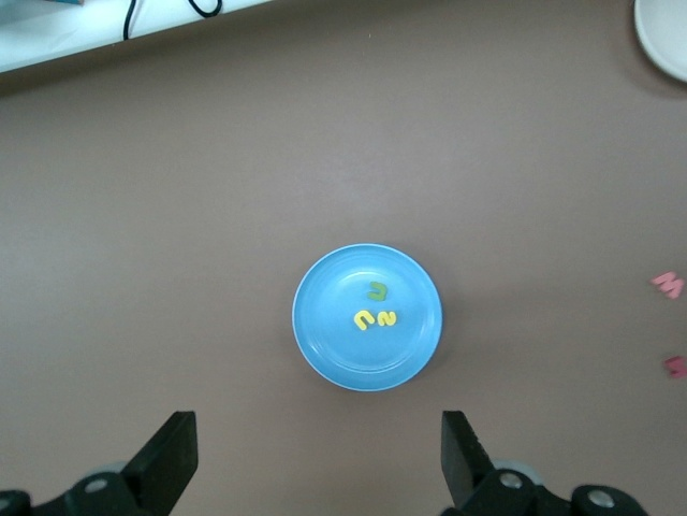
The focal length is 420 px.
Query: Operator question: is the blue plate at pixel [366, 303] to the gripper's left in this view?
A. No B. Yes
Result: A.
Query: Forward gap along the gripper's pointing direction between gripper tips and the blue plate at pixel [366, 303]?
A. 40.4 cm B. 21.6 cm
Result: A.
